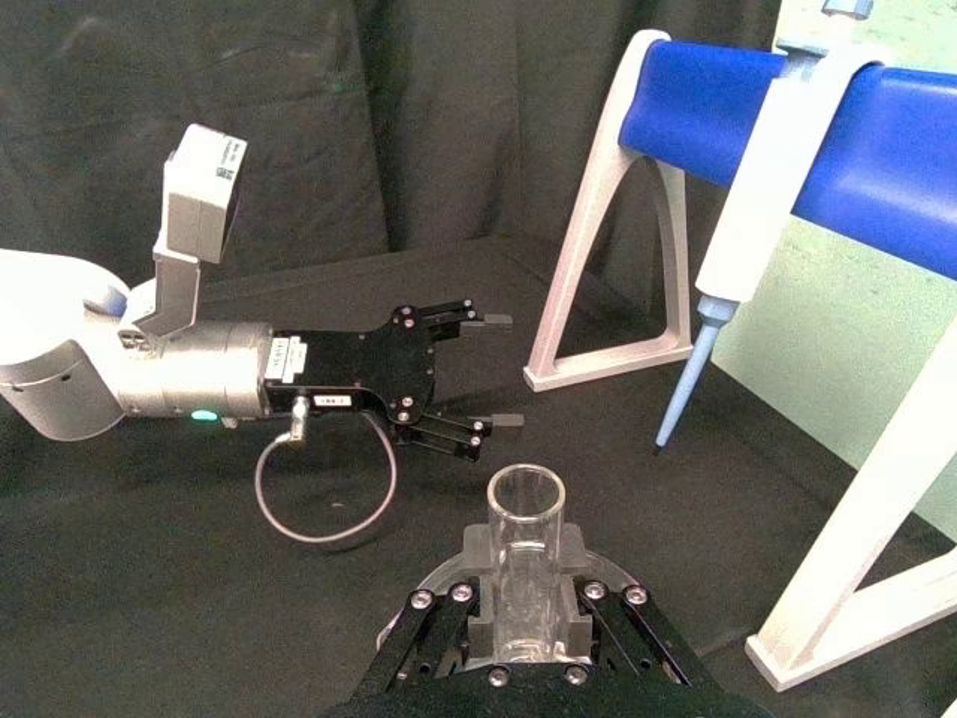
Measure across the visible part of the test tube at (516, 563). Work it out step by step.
Physical size ~ 1.6 cm
Edges: (492, 563), (558, 563)
Size in pixels = 558 - 492 = 66 px
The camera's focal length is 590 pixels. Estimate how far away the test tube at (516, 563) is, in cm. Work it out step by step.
Depth = focal length * physical size / size in pixels = 590 * 1.6 / 66 = 14.3 cm
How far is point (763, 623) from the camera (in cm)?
32.9
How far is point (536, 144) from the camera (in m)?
0.746
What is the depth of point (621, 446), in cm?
45.4
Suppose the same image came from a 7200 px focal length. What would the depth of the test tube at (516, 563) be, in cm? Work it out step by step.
Depth = focal length * physical size / size in pixels = 7200 * 1.6 / 66 = 174.5 cm
